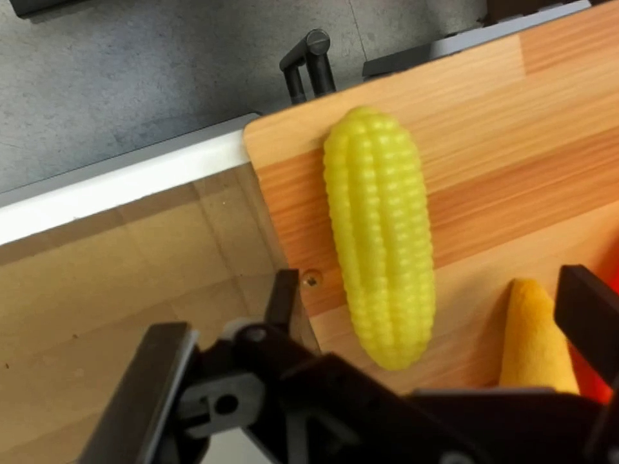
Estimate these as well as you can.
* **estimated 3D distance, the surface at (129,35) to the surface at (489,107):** 0.636 m
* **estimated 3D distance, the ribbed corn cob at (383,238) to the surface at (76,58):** 0.669 m
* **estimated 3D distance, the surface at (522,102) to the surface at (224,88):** 0.590 m
